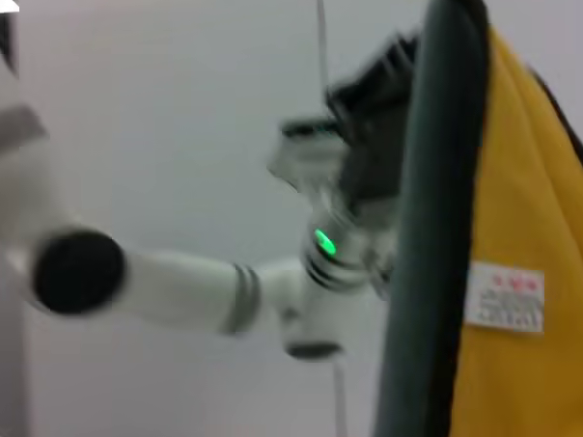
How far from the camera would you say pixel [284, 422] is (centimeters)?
74.0 cm
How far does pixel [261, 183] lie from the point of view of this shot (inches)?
29.6 in
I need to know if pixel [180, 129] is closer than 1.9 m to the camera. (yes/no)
yes
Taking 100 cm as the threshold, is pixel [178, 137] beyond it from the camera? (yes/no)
no
